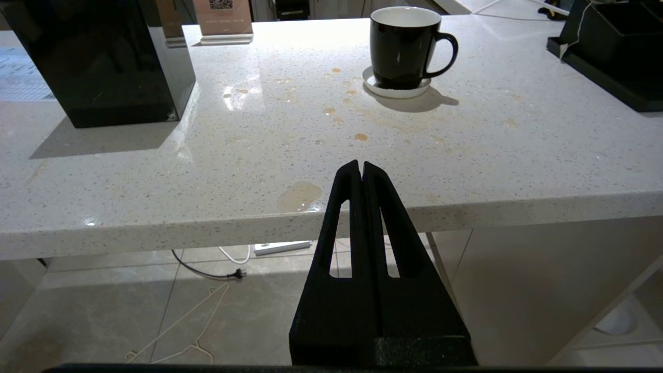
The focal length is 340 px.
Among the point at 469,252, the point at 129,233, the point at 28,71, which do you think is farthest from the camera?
the point at 469,252

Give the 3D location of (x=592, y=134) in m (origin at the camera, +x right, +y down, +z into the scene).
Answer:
(0.317, -0.072, 0.408)

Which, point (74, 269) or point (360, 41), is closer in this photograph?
point (360, 41)

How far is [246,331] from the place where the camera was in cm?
110.3

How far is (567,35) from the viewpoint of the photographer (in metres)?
0.566

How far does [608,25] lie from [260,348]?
1.117 m

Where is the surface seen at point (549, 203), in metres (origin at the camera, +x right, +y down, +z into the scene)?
(0.217, 0.010, 0.335)

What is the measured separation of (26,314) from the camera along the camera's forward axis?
3.831ft

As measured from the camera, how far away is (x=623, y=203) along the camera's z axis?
0.343 metres

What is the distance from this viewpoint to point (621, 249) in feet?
1.564

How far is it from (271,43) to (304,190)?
16.93 inches

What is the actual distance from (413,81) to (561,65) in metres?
0.292

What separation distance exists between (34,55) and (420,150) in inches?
17.17

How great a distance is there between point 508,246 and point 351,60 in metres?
0.540

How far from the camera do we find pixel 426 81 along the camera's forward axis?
0.491 metres

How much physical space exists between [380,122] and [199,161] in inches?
8.87

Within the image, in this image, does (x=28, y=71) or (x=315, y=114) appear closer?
(x=315, y=114)

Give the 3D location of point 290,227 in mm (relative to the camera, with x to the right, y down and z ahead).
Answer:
(-39, 32, 325)

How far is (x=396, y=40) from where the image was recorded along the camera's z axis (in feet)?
1.410

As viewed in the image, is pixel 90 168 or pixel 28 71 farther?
pixel 28 71

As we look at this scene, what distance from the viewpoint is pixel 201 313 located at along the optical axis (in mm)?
1147

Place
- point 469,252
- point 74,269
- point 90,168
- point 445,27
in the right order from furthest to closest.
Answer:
point 74,269
point 469,252
point 445,27
point 90,168

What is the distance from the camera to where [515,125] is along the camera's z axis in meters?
0.427
